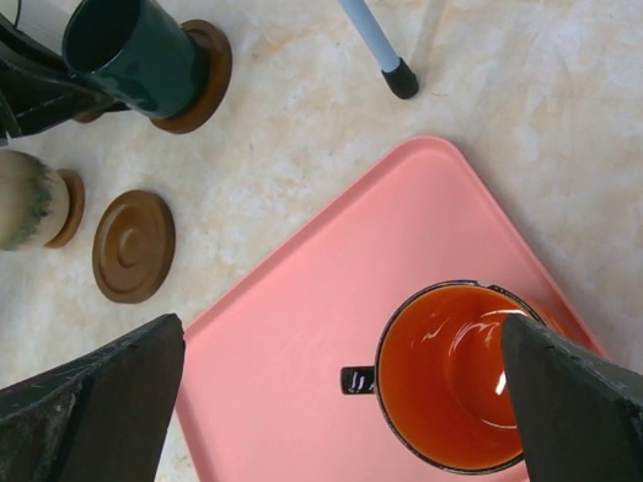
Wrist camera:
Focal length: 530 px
Pulling the dark green cup toward the side edge of the photo it's closest to: left or right?
left
Which half of the picture (left or right) would you mask so that the dark green cup disappears?
left
